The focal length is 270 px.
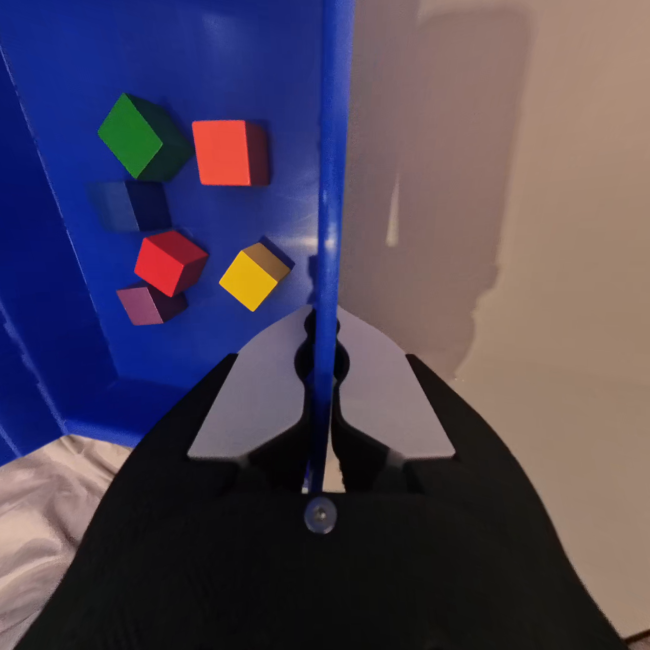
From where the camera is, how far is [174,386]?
0.219 meters

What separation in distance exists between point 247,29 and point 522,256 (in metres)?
0.161

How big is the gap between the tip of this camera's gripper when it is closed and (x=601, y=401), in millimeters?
159

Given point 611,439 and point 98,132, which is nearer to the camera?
point 98,132

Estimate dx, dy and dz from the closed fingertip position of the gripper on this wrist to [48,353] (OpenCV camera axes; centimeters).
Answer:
(-18.2, 2.6, 3.5)

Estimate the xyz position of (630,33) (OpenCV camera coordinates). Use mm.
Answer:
(106, -101, 94)

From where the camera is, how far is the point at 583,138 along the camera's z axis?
0.109 m

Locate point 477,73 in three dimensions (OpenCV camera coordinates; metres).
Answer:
(0.062, -0.102, 0.110)

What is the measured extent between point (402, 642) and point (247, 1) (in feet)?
0.660

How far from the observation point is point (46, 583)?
1.081 ft

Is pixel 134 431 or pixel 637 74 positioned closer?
pixel 637 74

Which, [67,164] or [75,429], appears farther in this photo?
[75,429]

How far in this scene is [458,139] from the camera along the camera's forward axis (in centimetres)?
12.1

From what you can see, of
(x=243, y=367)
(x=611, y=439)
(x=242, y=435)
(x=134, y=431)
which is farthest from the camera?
(x=134, y=431)

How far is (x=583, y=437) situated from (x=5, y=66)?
1.242ft

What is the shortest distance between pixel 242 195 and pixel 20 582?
52.2 cm

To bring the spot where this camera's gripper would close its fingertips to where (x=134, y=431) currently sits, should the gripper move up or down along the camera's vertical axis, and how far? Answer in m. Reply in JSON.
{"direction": "down", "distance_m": 0.081}

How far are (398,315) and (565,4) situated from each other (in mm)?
134

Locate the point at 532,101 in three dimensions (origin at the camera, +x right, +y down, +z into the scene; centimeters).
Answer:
(8.3, -8.9, 10.9)

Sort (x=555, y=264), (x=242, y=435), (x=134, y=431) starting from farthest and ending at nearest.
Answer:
(x=134, y=431) > (x=555, y=264) > (x=242, y=435)

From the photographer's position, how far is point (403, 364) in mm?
92

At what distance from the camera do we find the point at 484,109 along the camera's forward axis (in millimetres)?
114

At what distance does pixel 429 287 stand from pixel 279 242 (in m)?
0.088

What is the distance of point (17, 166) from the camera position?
6.03 inches

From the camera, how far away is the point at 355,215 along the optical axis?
14.8cm

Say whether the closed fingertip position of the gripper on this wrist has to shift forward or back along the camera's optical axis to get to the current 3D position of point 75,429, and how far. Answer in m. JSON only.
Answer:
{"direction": "forward", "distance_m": 0.053}

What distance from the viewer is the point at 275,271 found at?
0.147 metres
